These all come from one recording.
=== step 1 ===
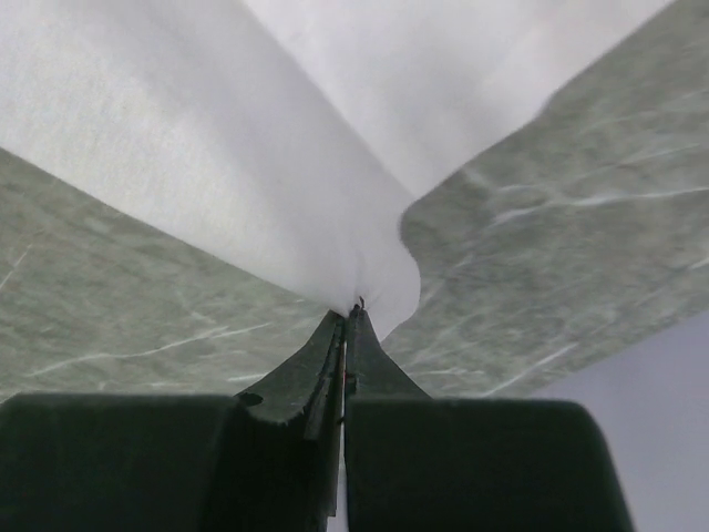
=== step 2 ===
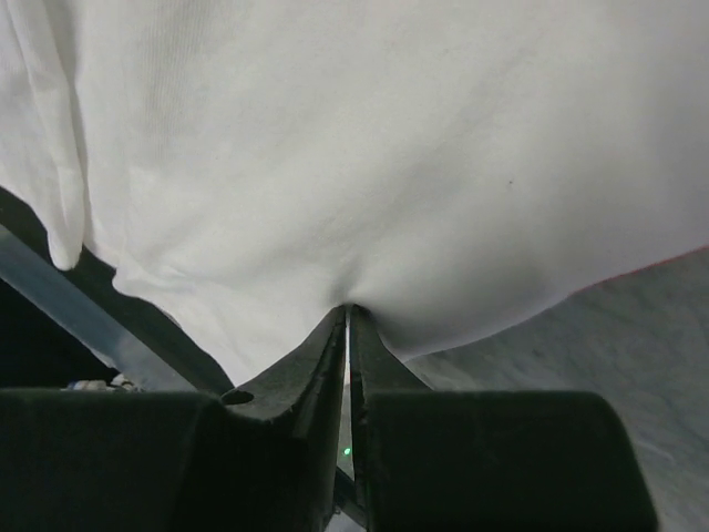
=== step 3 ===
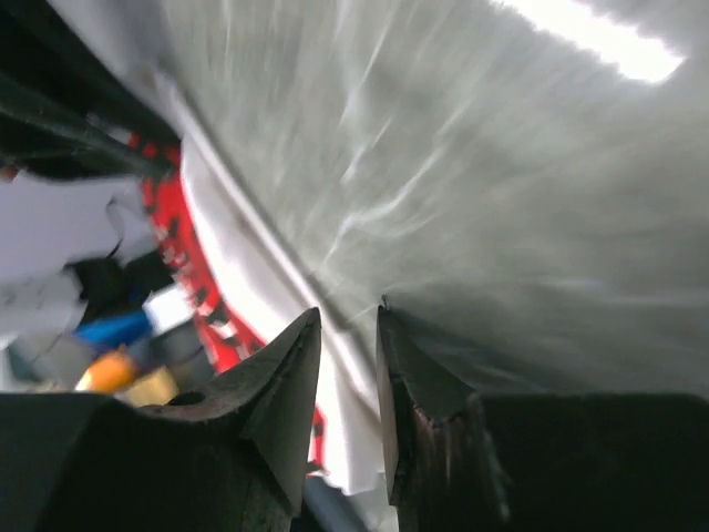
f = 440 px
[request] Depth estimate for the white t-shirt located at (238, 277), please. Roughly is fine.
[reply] The depth at the white t-shirt located at (238, 277) is 232 millimeters.
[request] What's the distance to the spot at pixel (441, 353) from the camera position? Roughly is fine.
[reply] The camera sees the spot at pixel (441, 353) at a depth of 133 millimeters.
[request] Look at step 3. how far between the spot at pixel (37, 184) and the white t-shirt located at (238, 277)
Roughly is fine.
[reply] Between the spot at pixel (37, 184) and the white t-shirt located at (238, 277), the distance is 711 millimeters.
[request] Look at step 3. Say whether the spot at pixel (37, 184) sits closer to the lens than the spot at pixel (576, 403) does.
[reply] No.
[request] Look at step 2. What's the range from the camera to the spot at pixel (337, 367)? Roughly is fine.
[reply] The spot at pixel (337, 367) has a depth from the camera of 94 millimeters.
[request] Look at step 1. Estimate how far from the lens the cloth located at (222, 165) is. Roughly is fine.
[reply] From where the picture was taken, the cloth located at (222, 165) is about 159 millimeters away.
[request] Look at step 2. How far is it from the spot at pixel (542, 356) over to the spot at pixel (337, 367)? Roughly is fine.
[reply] The real-world distance between the spot at pixel (542, 356) and the spot at pixel (337, 367) is approximately 58 millimeters.
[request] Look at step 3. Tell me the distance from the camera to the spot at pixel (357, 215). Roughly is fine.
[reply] Looking through the camera, the spot at pixel (357, 215) is about 135 millimeters away.
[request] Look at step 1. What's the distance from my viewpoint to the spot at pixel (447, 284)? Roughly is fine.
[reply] In camera coordinates, the spot at pixel (447, 284) has a depth of 231 millimeters.
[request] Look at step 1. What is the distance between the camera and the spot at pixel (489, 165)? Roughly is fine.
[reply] The z-distance from the camera to the spot at pixel (489, 165) is 183 millimeters.
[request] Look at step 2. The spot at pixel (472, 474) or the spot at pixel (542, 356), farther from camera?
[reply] Between the spot at pixel (542, 356) and the spot at pixel (472, 474), the one that lies farther from the camera is the spot at pixel (542, 356).
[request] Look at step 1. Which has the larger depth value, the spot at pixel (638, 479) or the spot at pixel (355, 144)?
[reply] Of the two, the spot at pixel (638, 479) and the spot at pixel (355, 144), the farther is the spot at pixel (638, 479).
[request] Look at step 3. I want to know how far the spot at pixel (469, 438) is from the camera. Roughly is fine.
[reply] The depth of the spot at pixel (469, 438) is 36 millimeters.
